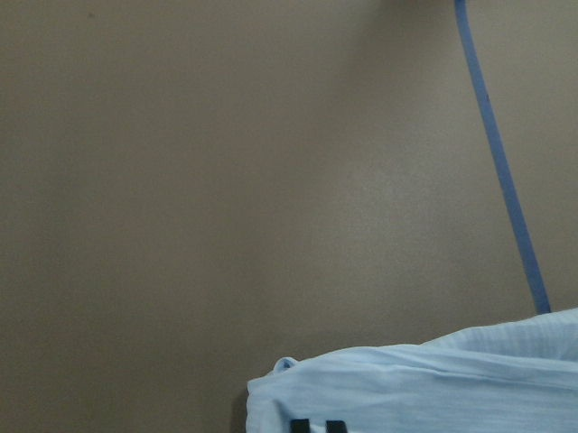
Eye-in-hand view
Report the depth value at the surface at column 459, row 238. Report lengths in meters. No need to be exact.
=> 0.25 m
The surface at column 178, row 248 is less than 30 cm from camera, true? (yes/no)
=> Yes
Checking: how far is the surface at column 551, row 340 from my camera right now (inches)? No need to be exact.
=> 9 in
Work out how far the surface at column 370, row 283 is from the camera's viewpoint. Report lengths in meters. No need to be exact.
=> 0.23 m
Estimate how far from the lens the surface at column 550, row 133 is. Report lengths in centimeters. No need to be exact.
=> 30 cm
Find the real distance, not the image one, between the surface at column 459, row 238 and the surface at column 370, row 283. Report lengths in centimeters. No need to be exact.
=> 7 cm
